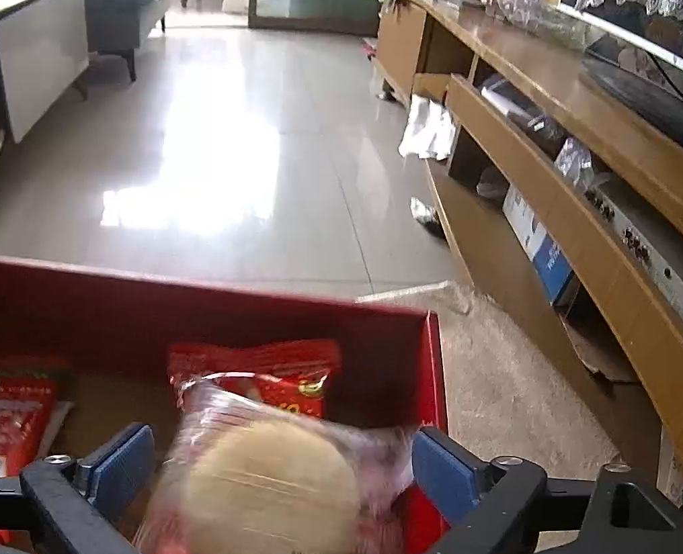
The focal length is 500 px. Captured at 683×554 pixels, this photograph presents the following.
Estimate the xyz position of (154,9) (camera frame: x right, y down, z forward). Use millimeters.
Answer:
(-558, -861, 1362)

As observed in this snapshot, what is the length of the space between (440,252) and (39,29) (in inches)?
35.11

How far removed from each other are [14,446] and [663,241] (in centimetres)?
45.4

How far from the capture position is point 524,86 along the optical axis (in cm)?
46.1

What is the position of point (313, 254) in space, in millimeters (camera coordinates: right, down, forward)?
(-42, -34, 766)

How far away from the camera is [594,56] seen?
2.707 feet

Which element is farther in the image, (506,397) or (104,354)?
(506,397)

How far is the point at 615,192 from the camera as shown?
1.356 ft

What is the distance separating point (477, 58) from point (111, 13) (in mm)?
1025

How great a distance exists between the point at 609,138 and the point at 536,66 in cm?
22.0

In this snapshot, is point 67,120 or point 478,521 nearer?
point 478,521

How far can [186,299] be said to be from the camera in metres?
0.207

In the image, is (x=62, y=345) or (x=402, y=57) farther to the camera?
(x=402, y=57)

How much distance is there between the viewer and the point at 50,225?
0.741m

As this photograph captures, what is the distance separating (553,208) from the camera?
446 millimetres

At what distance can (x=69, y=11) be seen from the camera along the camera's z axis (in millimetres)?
950

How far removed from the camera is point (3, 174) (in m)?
0.847
